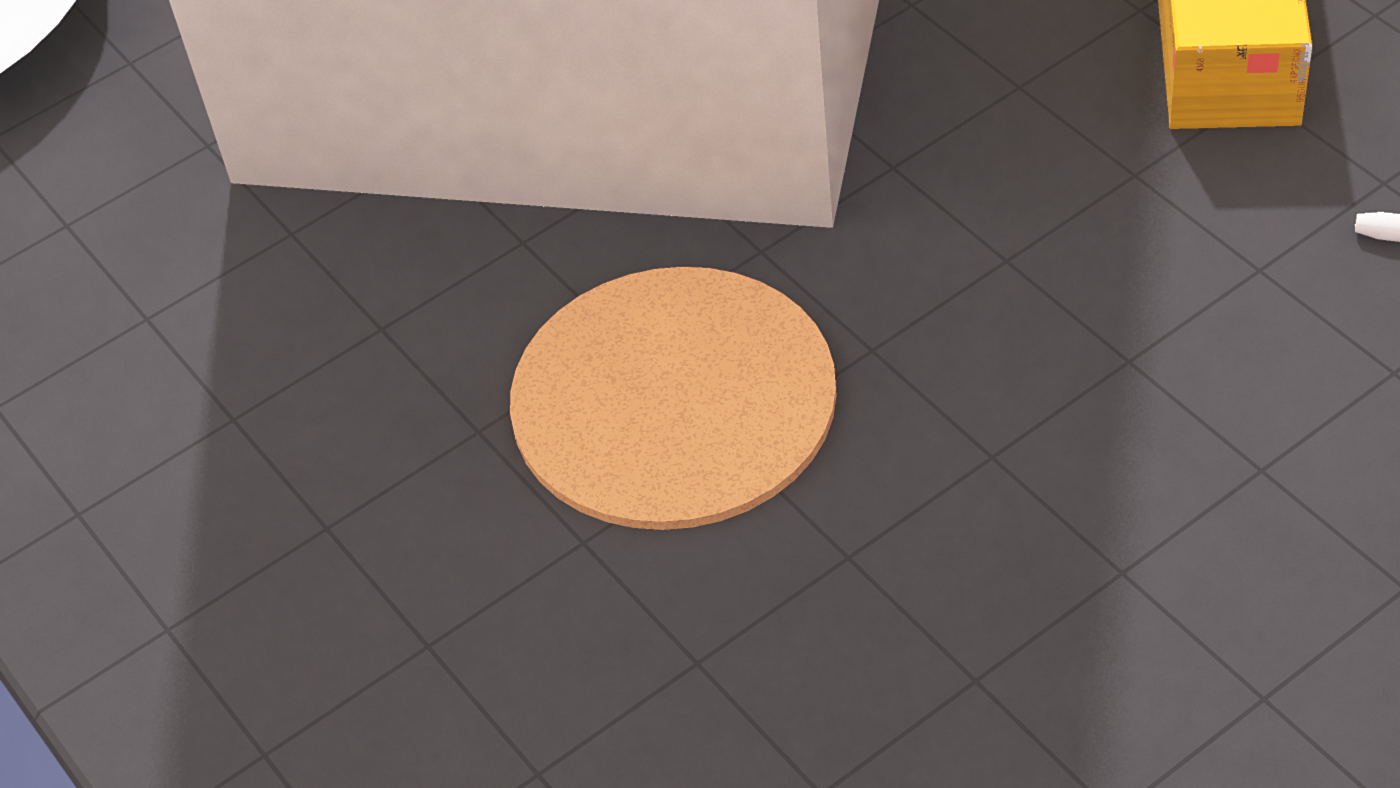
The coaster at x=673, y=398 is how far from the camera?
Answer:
Around 74.2 cm.
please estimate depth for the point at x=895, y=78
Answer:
Around 82.4 cm.
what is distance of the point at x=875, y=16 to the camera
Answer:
Around 84.3 cm.
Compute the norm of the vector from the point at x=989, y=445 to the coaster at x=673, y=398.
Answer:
Around 9.4 cm.
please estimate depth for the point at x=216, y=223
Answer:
Around 81.0 cm.
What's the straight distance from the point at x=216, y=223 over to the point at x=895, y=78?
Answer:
Around 22.7 cm.
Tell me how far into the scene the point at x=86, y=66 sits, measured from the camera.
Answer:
Around 86.3 cm.
